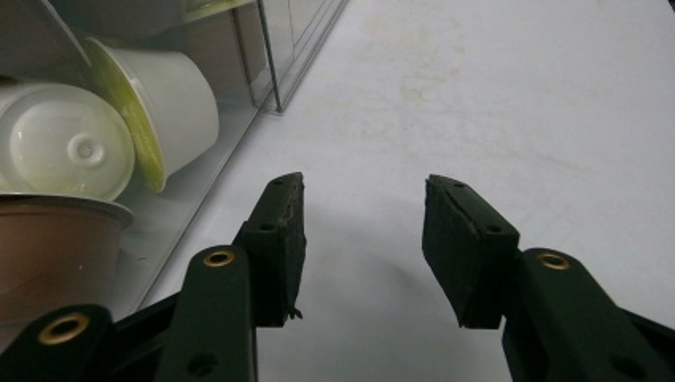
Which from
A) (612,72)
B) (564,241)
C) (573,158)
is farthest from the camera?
(612,72)

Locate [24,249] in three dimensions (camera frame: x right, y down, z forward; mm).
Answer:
(-74, 14, 81)

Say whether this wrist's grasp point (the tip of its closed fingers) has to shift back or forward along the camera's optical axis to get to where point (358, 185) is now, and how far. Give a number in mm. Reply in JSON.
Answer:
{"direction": "forward", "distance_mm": 30}

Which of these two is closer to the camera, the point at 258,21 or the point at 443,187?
the point at 443,187

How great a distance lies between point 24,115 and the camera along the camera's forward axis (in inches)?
3.51

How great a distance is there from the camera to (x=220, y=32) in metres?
0.129

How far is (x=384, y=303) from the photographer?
11.4cm

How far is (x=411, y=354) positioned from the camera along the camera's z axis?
0.105 meters

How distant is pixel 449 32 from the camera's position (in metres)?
0.208

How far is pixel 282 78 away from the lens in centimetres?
18.1

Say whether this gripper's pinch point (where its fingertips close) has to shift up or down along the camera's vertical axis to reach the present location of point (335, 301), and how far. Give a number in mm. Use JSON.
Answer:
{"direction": "down", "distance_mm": 30}

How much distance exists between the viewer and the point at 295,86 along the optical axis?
0.585 feet

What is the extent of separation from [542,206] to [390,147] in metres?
0.065

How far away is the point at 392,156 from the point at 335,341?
0.079 meters

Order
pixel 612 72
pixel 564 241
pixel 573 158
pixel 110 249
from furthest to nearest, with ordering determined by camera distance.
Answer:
1. pixel 612 72
2. pixel 573 158
3. pixel 564 241
4. pixel 110 249

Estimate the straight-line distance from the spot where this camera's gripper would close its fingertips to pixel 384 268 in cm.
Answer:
2.4

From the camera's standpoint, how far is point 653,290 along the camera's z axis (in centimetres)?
11.5

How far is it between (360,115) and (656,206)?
0.126m

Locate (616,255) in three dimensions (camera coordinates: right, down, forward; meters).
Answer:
(0.100, 0.023, 0.122)

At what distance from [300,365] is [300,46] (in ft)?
0.524

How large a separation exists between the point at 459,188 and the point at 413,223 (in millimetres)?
42

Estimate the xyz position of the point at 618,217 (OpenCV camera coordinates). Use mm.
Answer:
(108, 10, 132)

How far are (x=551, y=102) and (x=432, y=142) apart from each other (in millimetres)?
69

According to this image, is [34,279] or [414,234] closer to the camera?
[34,279]

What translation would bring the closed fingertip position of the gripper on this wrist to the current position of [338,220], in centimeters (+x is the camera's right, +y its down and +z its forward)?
(-0.8, 0.5, 2.0)

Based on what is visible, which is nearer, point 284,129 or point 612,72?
point 284,129

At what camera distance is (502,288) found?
0.074 metres
